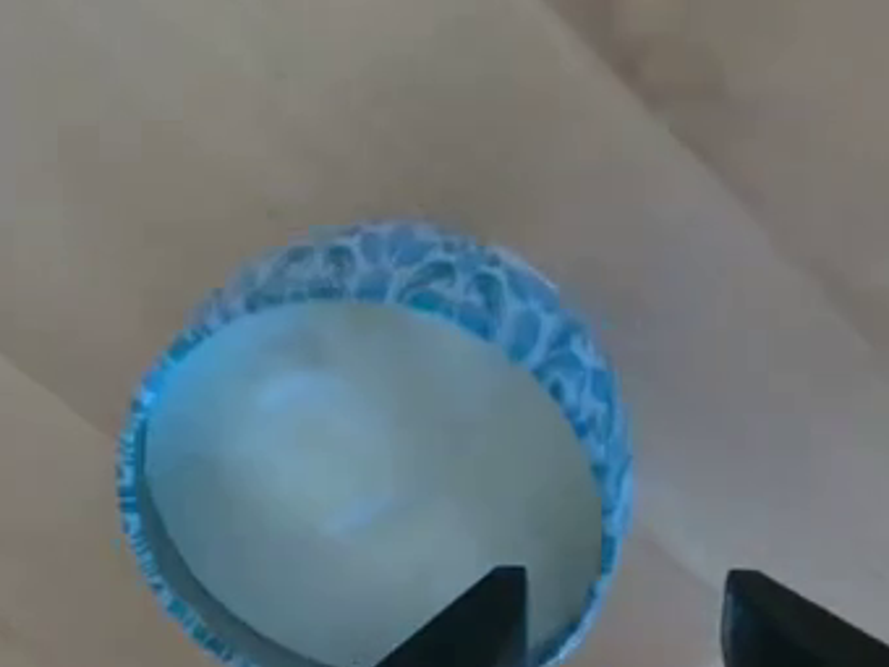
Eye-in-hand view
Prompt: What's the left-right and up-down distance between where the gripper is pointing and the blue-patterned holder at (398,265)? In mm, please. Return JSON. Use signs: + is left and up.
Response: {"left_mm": 27, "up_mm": 43}

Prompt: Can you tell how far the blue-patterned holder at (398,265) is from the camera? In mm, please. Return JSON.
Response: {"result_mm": 91}

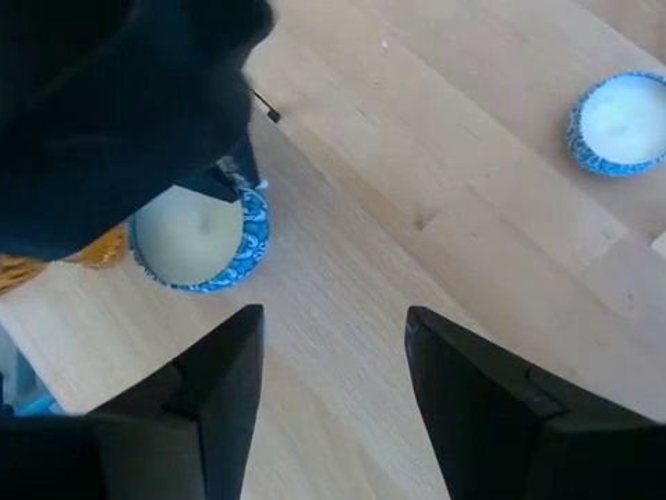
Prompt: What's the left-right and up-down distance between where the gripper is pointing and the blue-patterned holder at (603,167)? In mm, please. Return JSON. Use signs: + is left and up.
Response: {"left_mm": -184, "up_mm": 4}

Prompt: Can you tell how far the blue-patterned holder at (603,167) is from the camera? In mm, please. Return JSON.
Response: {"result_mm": 286}

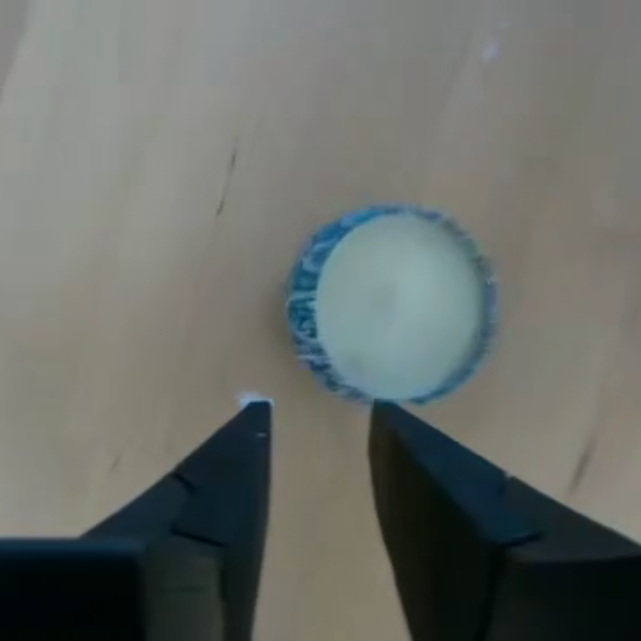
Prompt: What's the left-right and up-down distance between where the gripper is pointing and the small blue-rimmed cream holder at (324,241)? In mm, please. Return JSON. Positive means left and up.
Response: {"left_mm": -7, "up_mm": 21}

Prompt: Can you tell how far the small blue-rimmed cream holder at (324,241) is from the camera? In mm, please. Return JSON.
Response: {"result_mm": 170}

